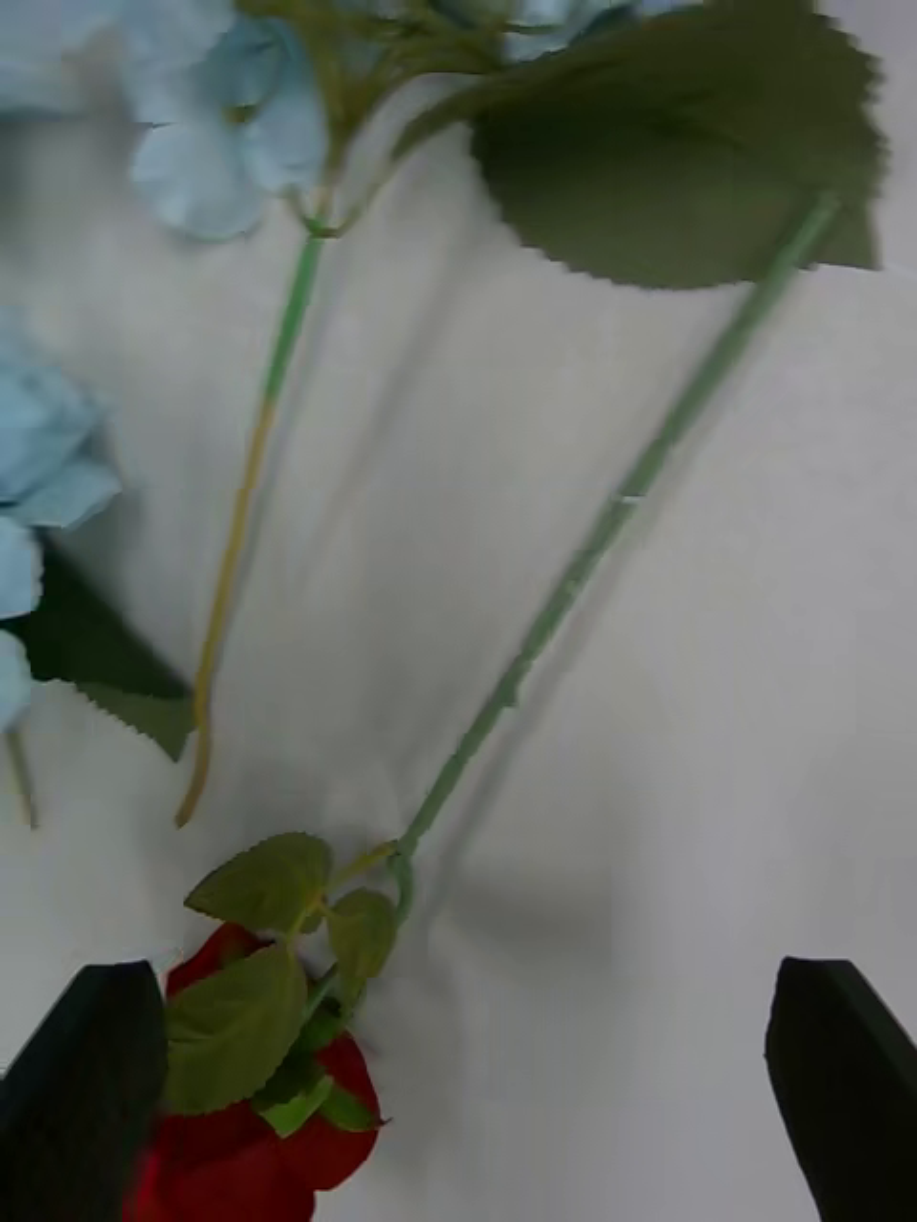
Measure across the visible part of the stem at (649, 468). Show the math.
Real size ≈ 20.9 cm
Edges: (397, 848), (832, 194)
Apparent size = sqrt((832 - 397)^2 + (848 - 194)^2) = 785 px
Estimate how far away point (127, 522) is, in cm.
24.6
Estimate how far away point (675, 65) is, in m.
0.154
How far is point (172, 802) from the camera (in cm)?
26.7
